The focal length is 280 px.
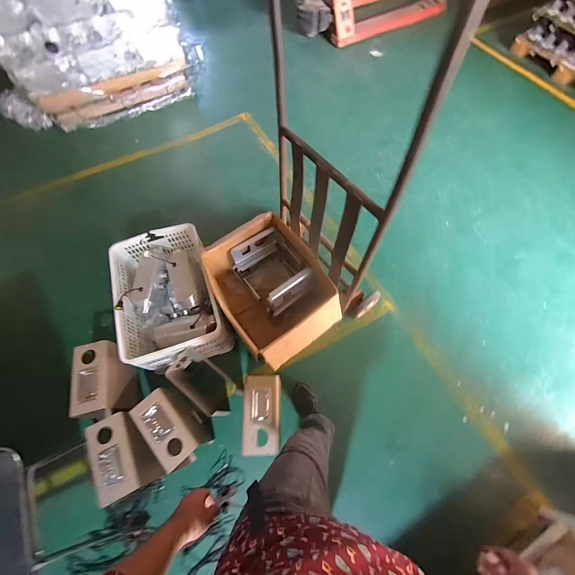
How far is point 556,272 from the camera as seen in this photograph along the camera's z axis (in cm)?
159.3

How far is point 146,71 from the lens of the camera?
6.983 ft

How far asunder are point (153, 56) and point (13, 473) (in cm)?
254.9

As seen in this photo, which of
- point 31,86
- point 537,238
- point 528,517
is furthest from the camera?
point 31,86

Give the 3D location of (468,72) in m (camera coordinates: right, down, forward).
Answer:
(1.328, -1.578, 2.086)

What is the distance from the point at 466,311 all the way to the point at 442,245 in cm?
40.9

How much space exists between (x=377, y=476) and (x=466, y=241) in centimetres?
136.1

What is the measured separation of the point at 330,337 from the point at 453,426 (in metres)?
0.70

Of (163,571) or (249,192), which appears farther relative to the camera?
(249,192)

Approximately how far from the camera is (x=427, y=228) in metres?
1.70

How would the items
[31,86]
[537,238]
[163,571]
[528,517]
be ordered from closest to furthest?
[163,571] → [528,517] → [537,238] → [31,86]

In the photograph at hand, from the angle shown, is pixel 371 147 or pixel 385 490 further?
pixel 371 147

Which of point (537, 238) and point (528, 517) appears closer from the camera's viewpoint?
point (528, 517)

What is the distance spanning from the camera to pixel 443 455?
1.28 m

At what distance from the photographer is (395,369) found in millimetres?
1442

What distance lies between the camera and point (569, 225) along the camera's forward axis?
5.629 ft

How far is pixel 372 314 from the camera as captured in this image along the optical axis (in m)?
1.53

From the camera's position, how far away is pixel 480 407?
4.391ft

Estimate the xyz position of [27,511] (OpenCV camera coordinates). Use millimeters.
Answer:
(-750, 646, 819)

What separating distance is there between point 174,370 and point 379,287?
3.620 feet

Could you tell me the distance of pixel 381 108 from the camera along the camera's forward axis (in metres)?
1.96

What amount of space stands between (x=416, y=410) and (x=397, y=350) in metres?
0.30

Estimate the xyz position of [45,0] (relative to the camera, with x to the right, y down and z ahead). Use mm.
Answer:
(-1374, -1632, 1615)
